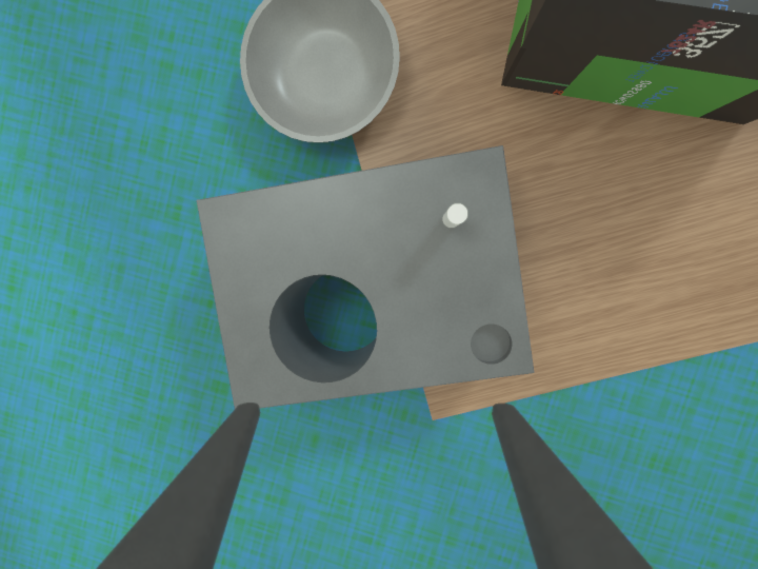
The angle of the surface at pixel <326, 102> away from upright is 90°.
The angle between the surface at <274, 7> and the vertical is 28°.
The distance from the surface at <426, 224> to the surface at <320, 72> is 116mm.
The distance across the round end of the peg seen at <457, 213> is 7mm.
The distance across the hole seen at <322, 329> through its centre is 47mm.
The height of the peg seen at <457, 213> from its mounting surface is 25mm.
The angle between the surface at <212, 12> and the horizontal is 0°.
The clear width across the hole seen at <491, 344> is 17mm.
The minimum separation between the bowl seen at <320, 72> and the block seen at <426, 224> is 25mm.
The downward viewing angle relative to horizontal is 84°.
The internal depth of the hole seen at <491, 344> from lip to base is 5mm.
